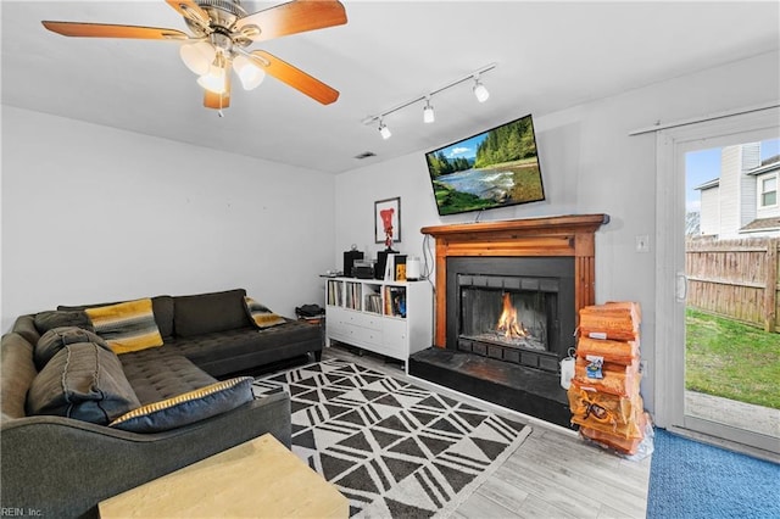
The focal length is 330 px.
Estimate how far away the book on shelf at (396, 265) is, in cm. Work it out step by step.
Opposite edges: (395, 253), (395, 281)
Physical span: about 31.7 cm
Apparent span = 281 - 253 = 28 px
Distance from the camera = focal length * physical span / apparent span = 330 * 31.7 / 28 = 373.6 cm
